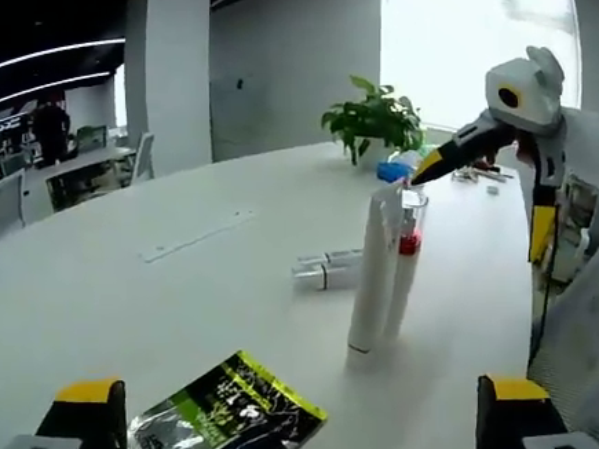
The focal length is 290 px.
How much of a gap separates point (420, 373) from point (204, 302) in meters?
0.284

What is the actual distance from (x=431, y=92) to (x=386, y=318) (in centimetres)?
252.6

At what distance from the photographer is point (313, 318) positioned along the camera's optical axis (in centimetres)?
34.4

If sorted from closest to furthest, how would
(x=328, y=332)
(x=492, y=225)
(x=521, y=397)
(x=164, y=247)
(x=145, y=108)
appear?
(x=521, y=397), (x=328, y=332), (x=164, y=247), (x=492, y=225), (x=145, y=108)

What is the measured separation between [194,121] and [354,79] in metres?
2.264

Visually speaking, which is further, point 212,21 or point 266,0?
point 212,21

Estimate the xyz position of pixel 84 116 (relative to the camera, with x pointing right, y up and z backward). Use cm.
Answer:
(-423.5, 225.0, -435.0)

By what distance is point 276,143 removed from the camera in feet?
10.762

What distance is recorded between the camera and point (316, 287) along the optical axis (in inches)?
15.82

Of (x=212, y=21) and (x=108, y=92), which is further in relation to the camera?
(x=108, y=92)

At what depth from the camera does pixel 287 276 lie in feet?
1.420

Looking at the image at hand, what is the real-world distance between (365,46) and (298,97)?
92.0cm

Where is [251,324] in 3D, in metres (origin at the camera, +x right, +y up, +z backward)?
(-0.059, -0.120, -0.335)

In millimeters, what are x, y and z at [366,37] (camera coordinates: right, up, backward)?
(617, 1763, -2285)

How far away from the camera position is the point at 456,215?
2.216 feet

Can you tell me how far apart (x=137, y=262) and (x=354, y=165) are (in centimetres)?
85.9

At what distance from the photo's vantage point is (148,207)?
72.5cm

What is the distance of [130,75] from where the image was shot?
2432 millimetres

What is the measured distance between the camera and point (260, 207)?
698mm

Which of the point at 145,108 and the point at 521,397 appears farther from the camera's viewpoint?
the point at 145,108

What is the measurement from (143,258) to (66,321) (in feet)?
0.635

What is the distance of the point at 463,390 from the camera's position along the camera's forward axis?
22.9cm

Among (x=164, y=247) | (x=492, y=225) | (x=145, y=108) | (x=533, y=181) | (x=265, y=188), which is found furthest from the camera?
(x=145, y=108)
